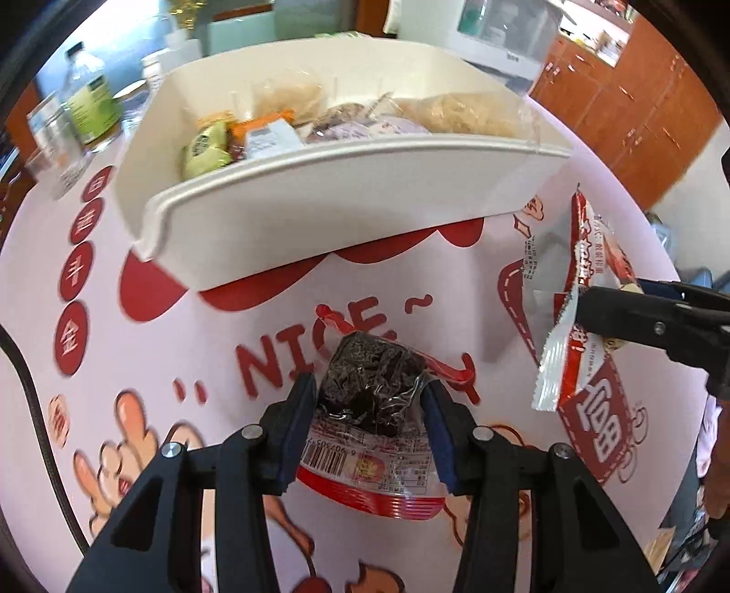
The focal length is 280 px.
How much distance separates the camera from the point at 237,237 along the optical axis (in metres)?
0.12

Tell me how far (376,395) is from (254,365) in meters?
0.07

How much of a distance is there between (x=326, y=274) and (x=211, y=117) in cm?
22.9

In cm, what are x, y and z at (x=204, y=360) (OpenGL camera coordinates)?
(-9.2, -3.0, -14.2)

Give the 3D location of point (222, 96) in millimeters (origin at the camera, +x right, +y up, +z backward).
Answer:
(-152, 230, -210)

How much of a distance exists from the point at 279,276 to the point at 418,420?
11.6 centimetres

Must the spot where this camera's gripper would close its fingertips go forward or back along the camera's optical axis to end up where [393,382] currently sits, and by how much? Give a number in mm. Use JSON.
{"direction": "back", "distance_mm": 18}

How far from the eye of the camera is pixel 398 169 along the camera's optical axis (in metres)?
0.12

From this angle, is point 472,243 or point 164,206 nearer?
point 164,206

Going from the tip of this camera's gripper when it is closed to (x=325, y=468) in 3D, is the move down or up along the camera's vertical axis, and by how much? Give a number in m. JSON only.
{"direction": "down", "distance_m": 0.034}

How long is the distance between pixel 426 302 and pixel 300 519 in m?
0.15

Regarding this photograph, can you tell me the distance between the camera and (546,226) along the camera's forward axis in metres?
0.23

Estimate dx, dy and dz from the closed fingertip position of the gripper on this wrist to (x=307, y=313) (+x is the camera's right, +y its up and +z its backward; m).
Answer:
(-0.032, 0.032, -0.031)

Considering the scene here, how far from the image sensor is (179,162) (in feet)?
0.58

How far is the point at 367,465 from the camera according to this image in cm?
10.4

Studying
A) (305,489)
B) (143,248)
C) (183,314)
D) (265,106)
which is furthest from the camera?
(265,106)

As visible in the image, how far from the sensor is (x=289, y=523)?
0.11 metres

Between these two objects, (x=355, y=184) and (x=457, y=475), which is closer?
(x=457, y=475)

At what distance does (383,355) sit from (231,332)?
9.3cm

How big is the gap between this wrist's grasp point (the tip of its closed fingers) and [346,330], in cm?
3.9

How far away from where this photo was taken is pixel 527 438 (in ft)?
0.48

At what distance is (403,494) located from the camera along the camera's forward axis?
98mm

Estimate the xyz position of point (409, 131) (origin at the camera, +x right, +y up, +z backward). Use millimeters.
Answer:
(30, 116, -155)

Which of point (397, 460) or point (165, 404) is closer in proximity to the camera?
point (397, 460)

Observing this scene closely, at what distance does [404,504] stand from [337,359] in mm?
71

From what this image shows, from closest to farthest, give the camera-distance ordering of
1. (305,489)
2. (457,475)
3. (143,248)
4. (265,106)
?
(457,475)
(143,248)
(305,489)
(265,106)

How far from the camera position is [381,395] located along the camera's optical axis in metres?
0.11
